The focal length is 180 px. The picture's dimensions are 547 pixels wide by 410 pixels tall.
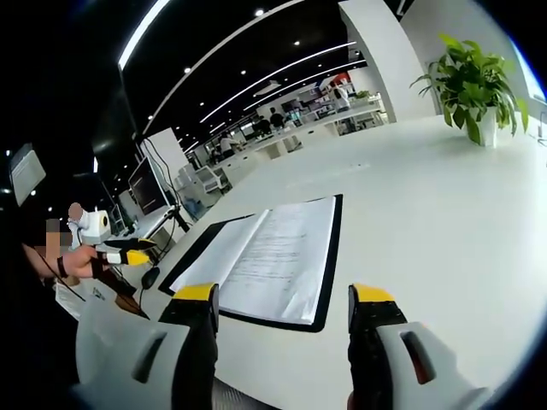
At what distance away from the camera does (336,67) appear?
480.7 centimetres

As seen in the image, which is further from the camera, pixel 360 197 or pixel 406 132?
pixel 406 132

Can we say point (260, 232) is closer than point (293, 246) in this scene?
No

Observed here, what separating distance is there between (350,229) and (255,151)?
272.0 centimetres

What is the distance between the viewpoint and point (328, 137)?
2261 mm

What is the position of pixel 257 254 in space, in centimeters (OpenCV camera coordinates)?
(-4.5, 8.8, 33.8)

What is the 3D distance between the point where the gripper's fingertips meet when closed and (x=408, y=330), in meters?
0.095

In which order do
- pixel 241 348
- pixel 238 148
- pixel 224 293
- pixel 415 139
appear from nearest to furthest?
pixel 241 348 < pixel 224 293 < pixel 415 139 < pixel 238 148

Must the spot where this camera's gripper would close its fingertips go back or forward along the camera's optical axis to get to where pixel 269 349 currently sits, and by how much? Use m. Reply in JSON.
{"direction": "forward", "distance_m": 0.044}

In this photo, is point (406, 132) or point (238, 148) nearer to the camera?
point (406, 132)

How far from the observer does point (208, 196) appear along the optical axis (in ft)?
11.646

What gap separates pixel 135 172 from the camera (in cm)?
63.6

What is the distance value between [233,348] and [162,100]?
422.5 centimetres

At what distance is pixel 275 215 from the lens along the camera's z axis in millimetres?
443

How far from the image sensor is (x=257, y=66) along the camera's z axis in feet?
11.491

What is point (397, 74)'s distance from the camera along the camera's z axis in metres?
1.588

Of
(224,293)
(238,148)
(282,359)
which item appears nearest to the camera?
(282,359)

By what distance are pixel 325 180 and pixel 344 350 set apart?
0.461m

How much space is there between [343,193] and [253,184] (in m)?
0.555

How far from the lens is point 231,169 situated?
9.878ft

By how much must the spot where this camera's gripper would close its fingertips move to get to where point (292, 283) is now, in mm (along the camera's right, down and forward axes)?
(13, 44, 117)

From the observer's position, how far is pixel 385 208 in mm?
296

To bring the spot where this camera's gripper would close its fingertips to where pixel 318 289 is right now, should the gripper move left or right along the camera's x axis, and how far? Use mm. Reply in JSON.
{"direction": "right", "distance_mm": 46}

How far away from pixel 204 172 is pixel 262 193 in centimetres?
304.5

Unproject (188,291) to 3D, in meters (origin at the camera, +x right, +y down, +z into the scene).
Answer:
(-0.048, 0.043, 0.078)

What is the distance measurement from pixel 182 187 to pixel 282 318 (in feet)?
14.291

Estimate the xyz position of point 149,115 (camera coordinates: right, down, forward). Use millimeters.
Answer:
(-2993, -2134, 2868)
